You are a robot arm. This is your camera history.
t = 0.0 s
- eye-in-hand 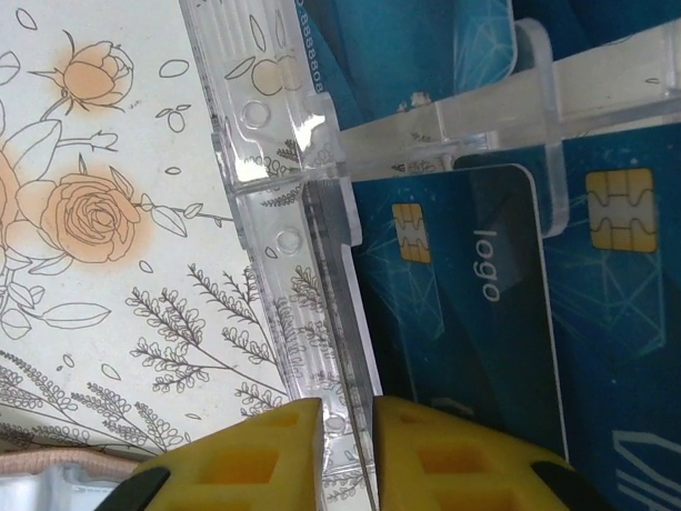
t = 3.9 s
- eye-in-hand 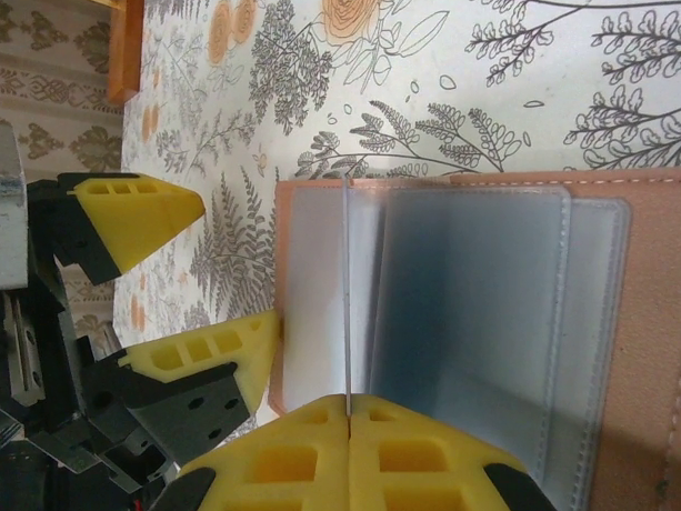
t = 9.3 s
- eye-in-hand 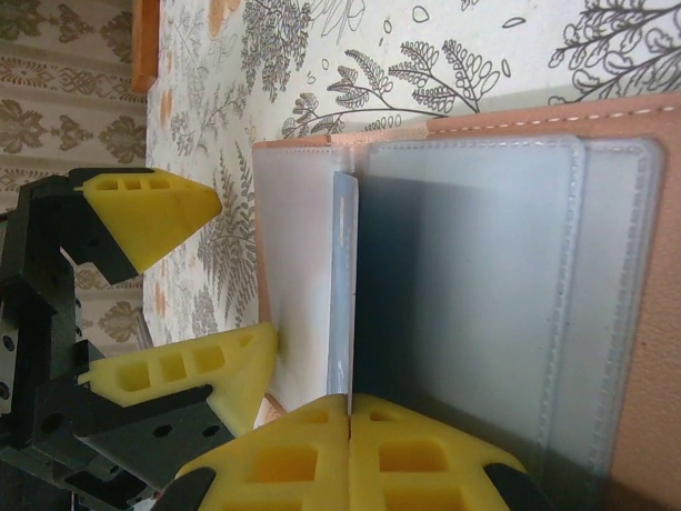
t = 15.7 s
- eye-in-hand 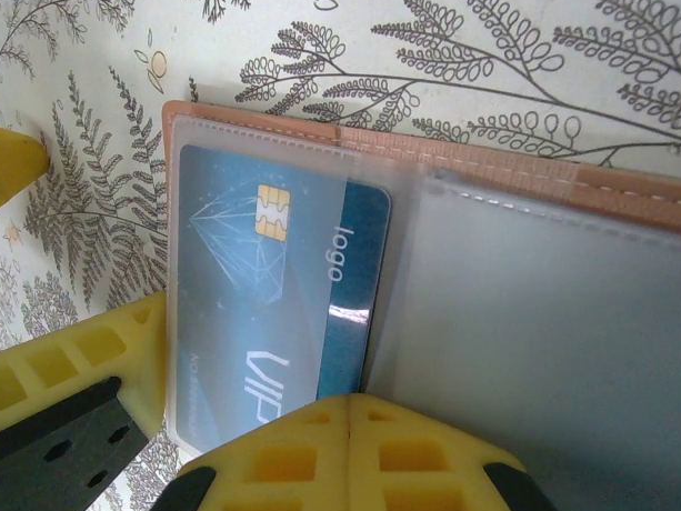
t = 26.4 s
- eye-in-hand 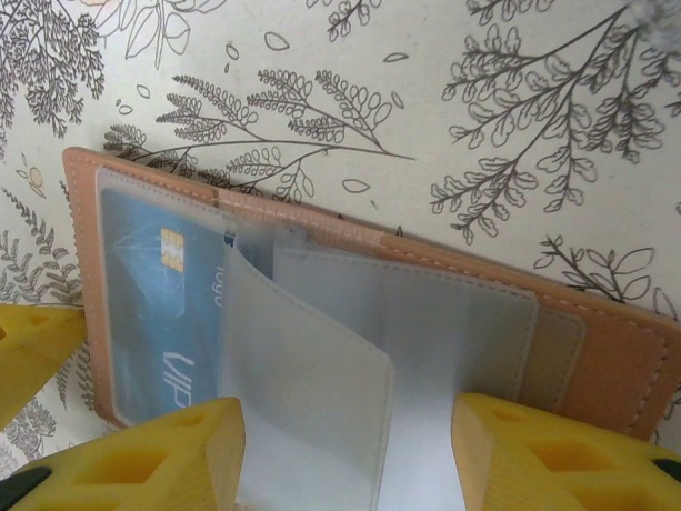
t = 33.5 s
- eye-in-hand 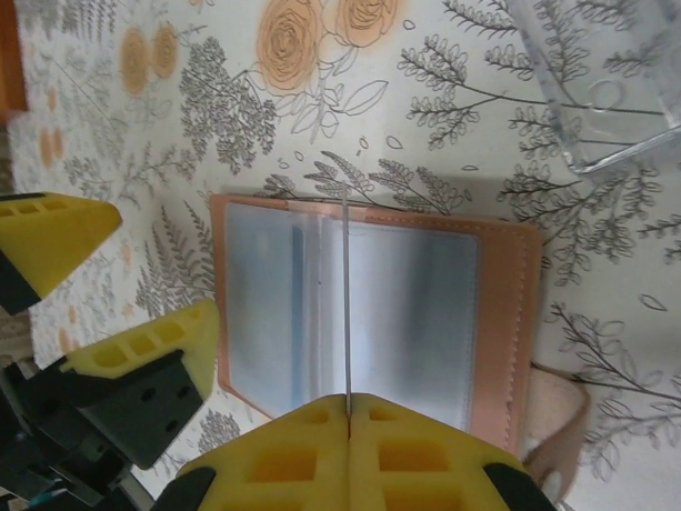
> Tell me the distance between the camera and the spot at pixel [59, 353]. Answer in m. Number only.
0.482
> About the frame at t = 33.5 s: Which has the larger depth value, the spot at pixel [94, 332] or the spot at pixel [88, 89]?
spot at pixel [94, 332]
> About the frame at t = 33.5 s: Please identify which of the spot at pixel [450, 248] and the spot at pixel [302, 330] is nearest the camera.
spot at pixel [450, 248]
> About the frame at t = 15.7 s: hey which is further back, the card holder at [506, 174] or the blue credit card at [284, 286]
blue credit card
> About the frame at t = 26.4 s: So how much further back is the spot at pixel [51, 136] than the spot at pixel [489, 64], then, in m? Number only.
0.072
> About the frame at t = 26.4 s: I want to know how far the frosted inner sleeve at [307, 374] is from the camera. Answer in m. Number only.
0.100
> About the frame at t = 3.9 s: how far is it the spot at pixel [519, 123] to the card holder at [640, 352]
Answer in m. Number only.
0.057
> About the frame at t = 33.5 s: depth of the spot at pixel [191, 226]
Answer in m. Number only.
0.246
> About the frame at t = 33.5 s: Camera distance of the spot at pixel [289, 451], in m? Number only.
0.071
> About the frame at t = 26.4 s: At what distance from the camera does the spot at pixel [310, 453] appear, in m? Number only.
0.107
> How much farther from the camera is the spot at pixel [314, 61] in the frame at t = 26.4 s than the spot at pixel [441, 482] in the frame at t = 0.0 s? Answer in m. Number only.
0.033
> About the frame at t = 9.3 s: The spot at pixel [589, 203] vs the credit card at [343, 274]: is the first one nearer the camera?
yep
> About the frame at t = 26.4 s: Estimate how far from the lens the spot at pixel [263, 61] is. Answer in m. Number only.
0.099
